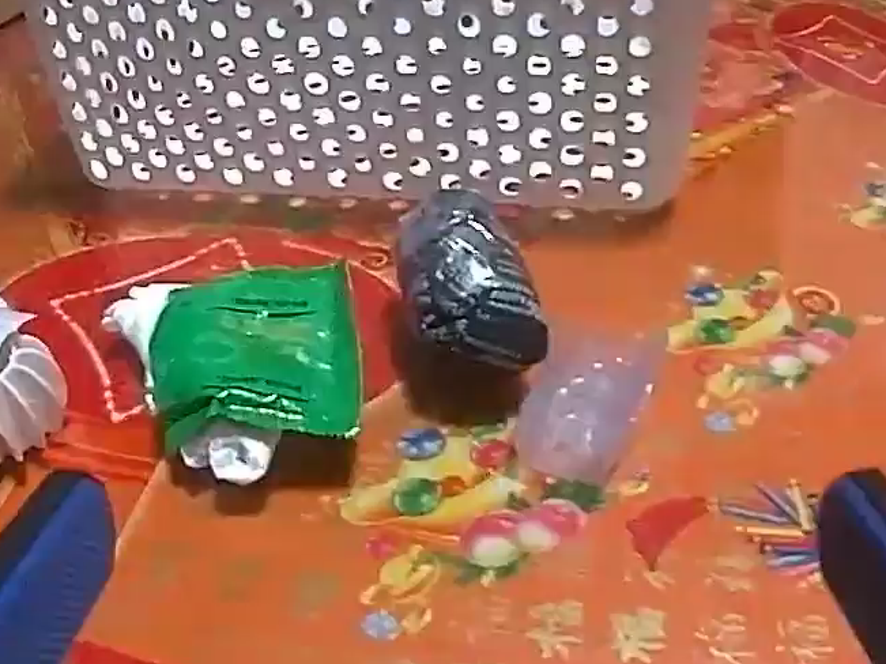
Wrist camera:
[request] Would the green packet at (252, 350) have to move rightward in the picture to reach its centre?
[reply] yes
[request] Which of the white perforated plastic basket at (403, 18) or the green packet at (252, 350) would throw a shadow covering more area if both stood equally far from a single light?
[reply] the white perforated plastic basket
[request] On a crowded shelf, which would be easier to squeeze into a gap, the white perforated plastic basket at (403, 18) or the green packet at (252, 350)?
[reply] the green packet
